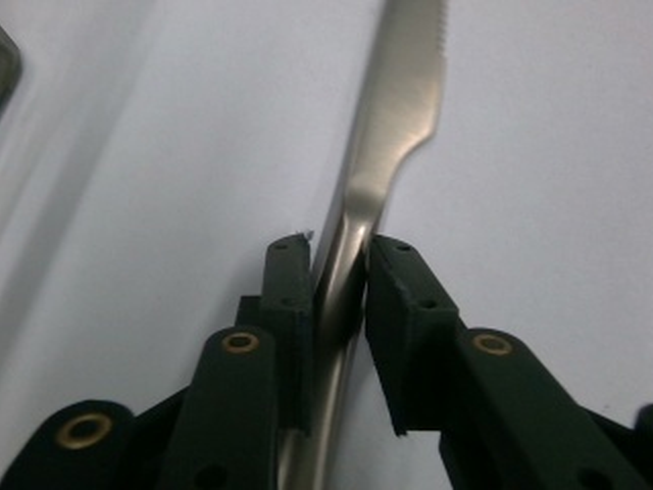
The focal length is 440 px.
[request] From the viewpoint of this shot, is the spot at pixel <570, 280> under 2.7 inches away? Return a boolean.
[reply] False
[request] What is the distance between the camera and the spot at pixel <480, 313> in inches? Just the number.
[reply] 4.5
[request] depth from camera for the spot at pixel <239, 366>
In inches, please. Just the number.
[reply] 2.5
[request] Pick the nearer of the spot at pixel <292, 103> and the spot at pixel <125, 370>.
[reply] spot at pixel <125, 370>
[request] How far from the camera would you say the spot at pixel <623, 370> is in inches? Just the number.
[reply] 4.5
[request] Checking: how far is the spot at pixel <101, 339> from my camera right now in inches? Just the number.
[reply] 4.1
